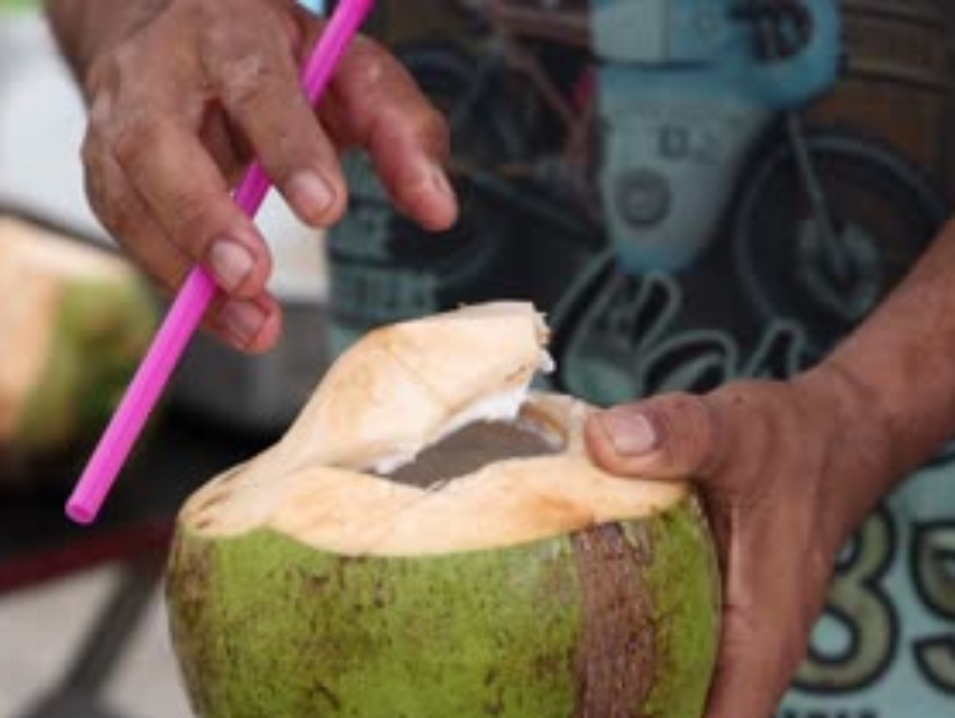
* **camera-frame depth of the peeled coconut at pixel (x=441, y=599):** 95.1 centimetres
